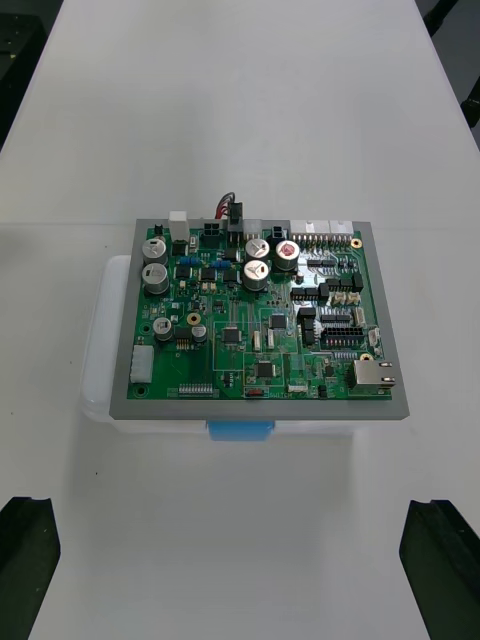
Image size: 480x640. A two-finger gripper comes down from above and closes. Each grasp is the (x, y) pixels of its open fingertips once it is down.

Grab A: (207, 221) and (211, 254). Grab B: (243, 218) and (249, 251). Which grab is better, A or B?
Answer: A

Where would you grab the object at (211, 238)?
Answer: [[209, 271], [211, 207]]

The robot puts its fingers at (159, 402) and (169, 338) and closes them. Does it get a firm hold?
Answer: No

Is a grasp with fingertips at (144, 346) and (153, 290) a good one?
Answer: No

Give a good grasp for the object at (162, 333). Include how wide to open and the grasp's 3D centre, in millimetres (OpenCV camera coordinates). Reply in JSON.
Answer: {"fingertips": [[157, 310], [198, 362]], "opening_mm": 49, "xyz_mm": [-39, 10, 267]}

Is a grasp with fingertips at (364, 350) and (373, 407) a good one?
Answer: Yes

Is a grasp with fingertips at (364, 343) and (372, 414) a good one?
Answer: Yes

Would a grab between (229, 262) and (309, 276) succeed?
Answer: Yes

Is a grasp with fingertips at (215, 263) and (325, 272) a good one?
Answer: Yes

